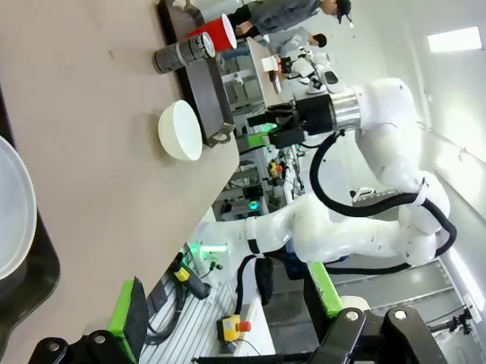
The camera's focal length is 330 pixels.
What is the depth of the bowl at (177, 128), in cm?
60.1
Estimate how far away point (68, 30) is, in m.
0.420
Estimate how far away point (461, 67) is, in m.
2.350
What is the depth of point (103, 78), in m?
0.486
